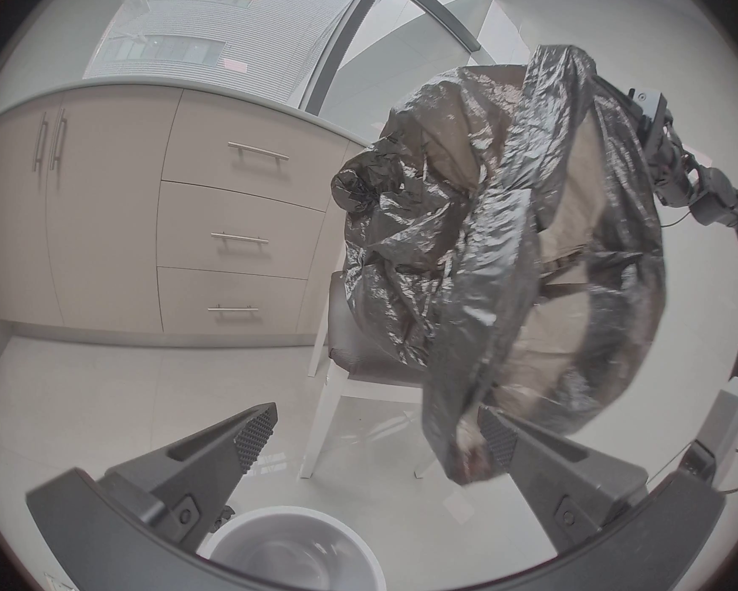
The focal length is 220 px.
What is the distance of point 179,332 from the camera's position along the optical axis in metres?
0.554

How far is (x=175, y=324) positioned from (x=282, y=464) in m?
0.513

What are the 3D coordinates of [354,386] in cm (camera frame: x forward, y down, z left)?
(30.9, 13.4, 2.2)

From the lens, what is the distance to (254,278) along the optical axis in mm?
611

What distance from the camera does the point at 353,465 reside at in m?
0.513

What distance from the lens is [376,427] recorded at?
2.169 feet

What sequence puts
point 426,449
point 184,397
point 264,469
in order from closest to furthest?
1. point 264,469
2. point 184,397
3. point 426,449

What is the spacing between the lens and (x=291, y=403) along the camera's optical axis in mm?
634

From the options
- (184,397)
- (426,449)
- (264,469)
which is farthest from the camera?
(426,449)

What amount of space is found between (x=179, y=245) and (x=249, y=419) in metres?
0.614

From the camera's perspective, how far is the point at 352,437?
596 millimetres

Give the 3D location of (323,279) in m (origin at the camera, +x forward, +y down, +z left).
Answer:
(0.736, -0.055, 0.153)

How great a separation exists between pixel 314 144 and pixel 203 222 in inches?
13.72

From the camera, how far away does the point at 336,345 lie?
0.283m

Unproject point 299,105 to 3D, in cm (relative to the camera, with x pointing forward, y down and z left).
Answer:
(75.5, -83.1, 30.6)

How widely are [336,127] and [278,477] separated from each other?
0.908 meters

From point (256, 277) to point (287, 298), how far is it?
126mm

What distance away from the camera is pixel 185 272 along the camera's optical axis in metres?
0.493

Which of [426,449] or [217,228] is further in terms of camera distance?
[426,449]

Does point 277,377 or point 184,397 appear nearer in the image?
point 184,397

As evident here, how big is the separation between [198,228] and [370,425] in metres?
0.774

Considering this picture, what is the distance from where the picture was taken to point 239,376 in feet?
2.102

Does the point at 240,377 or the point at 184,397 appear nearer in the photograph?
the point at 184,397
